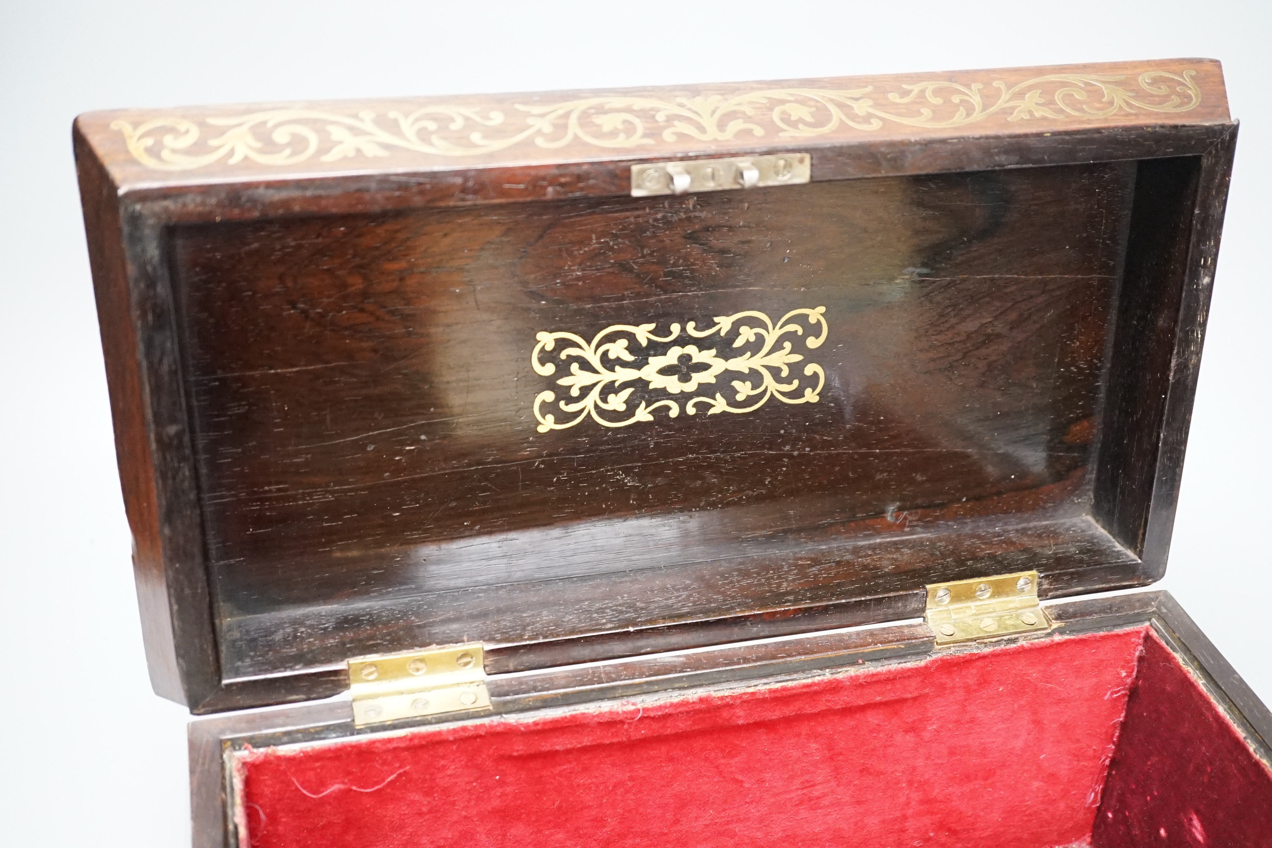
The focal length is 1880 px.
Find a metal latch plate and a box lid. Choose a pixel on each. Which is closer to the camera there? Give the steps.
Metal latch plate: pixel (720, 173), depth ~ 48.7 cm
Box lid: pixel (645, 363), depth ~ 54.2 cm
Compare the depths: 48.7 < 54.2
Answer: metal latch plate
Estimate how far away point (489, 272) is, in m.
0.51
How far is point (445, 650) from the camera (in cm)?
54.5
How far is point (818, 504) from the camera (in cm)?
58.8
